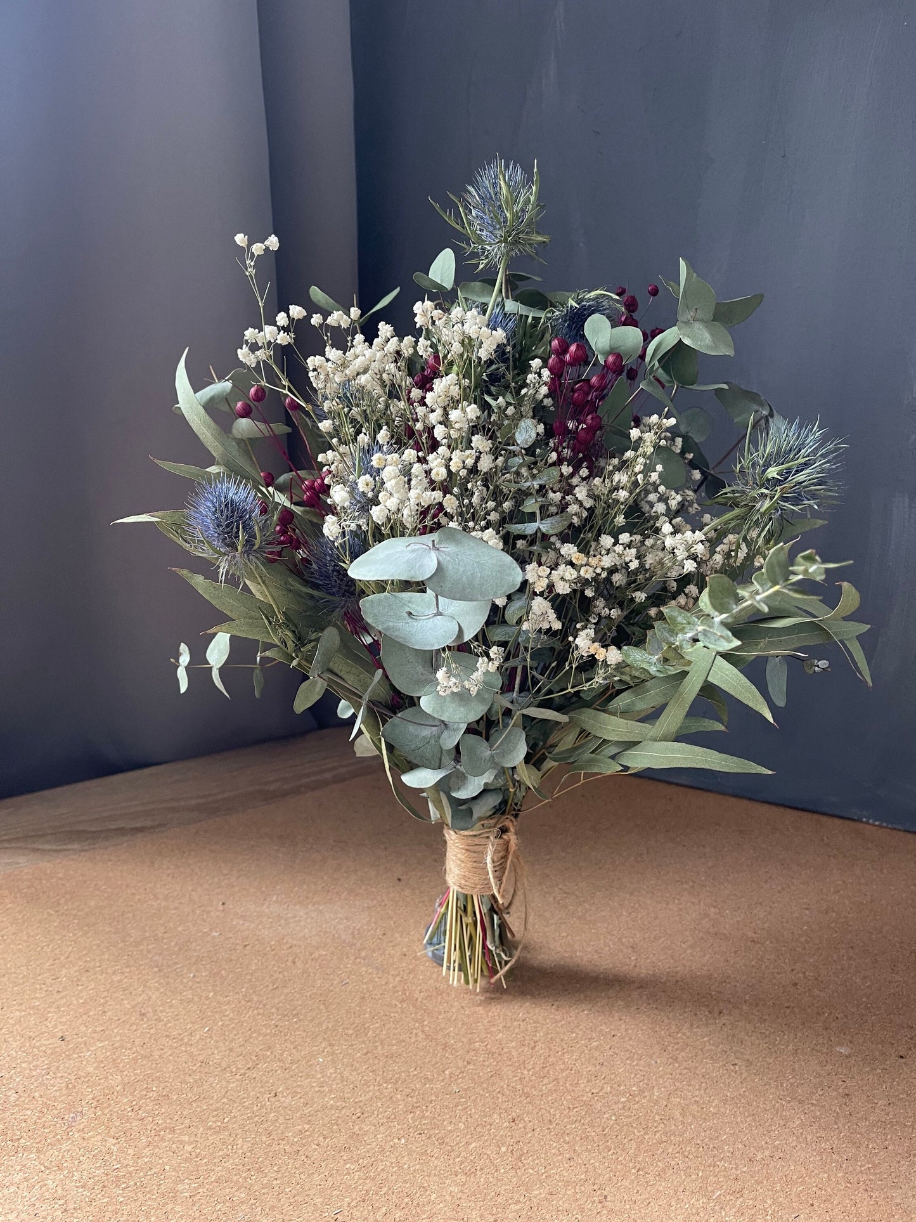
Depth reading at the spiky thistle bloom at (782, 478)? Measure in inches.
23.9 in.
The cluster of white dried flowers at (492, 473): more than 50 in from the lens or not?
No.
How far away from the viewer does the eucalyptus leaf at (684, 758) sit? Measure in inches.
23.9 in.
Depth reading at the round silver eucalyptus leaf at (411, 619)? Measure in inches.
22.6 in.
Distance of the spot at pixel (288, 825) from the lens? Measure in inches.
35.3 in.
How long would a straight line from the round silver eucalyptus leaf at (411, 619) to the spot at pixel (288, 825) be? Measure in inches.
14.1 in.
